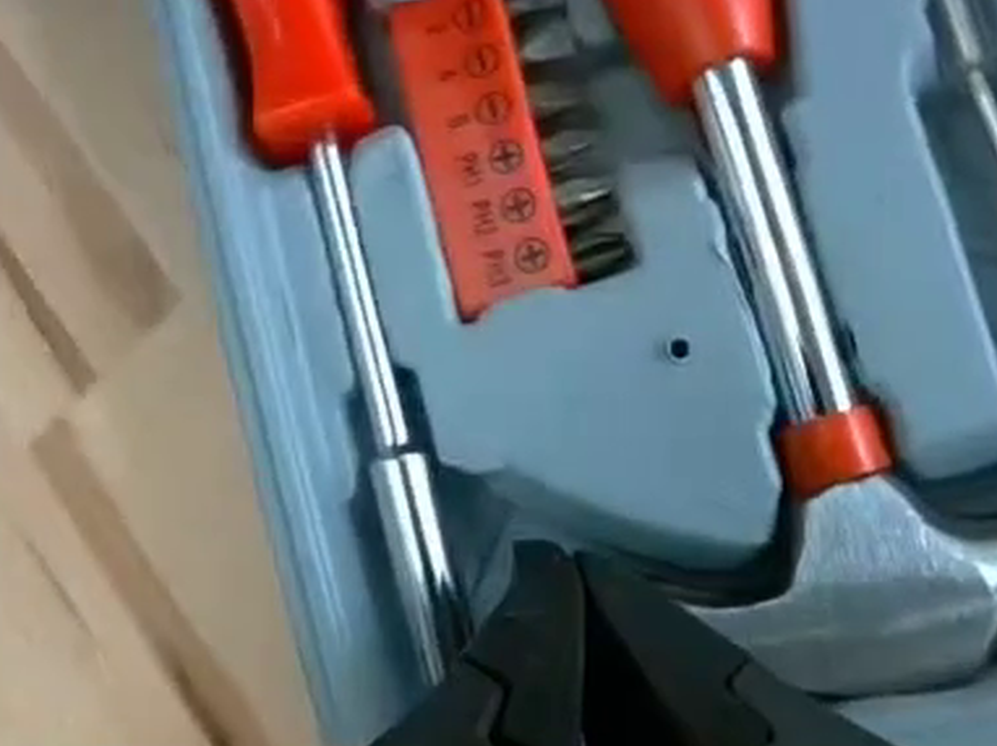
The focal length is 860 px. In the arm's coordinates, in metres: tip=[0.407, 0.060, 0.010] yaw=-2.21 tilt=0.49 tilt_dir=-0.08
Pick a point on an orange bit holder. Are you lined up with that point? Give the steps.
Orange bit holder: pixel (484, 147)
Going straight down, the gripper lands at: (615, 577)
Offset right in the picture ≈ -0.016 m
Offset up in the picture ≈ 0.062 m
Picture right, in the arm's axes = (cos(yaw), sin(yaw)) = (cos(-2.21), sin(-2.21)) = (-0.597, -0.803)
Picture up, in the arm's axes = (-sin(yaw), cos(yaw)) = (0.803, -0.597)
Move = offset right × picture right + offset up × picture up = -0.016 × (-0.597, -0.803) + 0.062 × (0.803, -0.597) = (0.059, -0.024) m
New position = tip + move = (0.407, 0.060) + (0.059, -0.024) = (0.466, 0.036) m
Length of the move = √(0.059² + (-0.024)²) = 0.064 m
Lined up (within 0.02 m)? 0.064 ≥ 0.02, so no
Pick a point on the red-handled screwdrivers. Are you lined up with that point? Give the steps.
Red-handled screwdrivers: pixel (296, 53)
Going straight down, the gripper lands at: (615, 577)
Offset right in the picture ≈ -0.043 m
Offset up in the picture ≈ 0.076 m
Picture right, in the arm's axes = (cos(yaw), sin(yaw)) = (cos(-2.21), sin(-2.21)) = (-0.597, -0.803)
Picture up, in the arm's axes = (-sin(yaw), cos(yaw)) = (0.803, -0.597)
Move = offset right × picture right + offset up × picture up = -0.043 × (-0.597, -0.803) + 0.076 × (0.803, -0.597) = (0.087, -0.011) m
New position = tip + move = (0.407, 0.060) + (0.087, -0.011) = (0.494, 0.049) m
Length of the move = √(0.087² + (-0.011)²) = 0.088 m
Lined up (within 0.02 m)? 0.088 ≥ 0.02, so no
